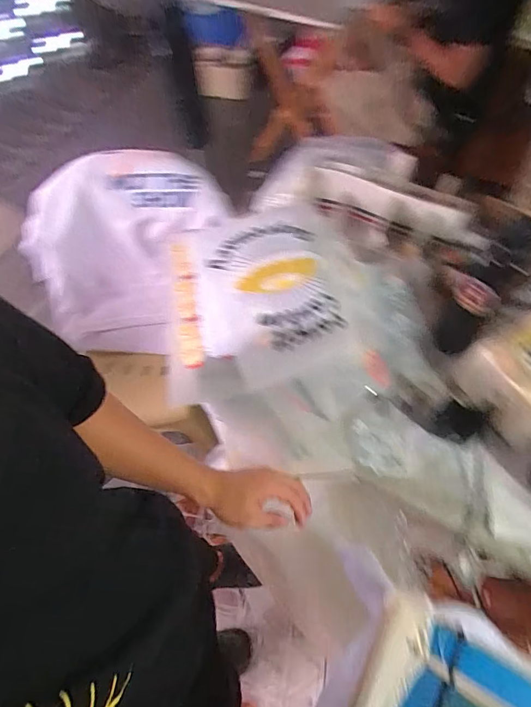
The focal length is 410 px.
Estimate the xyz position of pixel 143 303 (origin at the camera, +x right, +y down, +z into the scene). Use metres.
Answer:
(-0.331, -0.135, 1.101)

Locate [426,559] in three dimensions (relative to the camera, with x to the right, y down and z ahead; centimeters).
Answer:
(26.1, 33.4, 66.0)

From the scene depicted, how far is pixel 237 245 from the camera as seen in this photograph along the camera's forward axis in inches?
26.48

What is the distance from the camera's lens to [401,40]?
5.010ft

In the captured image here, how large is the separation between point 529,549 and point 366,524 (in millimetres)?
277

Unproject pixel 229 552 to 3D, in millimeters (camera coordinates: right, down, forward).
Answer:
(-105, 578, 1181)

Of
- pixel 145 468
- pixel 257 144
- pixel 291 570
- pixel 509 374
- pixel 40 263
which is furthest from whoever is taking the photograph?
pixel 257 144

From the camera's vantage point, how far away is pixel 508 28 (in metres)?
1.635

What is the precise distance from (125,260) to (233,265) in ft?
1.694

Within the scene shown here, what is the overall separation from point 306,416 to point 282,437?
53 millimetres

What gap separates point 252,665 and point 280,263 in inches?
42.54

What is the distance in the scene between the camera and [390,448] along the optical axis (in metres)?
0.649

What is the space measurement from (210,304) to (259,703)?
1074 mm

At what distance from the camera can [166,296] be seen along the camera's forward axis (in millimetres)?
1077

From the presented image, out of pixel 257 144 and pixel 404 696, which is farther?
pixel 257 144

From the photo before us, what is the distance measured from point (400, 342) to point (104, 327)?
820 millimetres

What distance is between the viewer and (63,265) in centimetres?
109.0

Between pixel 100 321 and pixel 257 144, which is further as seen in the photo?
pixel 257 144

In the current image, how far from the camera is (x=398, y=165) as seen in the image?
0.928 m

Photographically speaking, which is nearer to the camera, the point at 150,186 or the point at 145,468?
the point at 145,468

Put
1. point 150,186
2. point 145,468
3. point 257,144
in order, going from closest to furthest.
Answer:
point 145,468, point 150,186, point 257,144

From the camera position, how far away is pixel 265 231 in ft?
2.244

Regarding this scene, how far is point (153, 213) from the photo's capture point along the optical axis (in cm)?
97.1
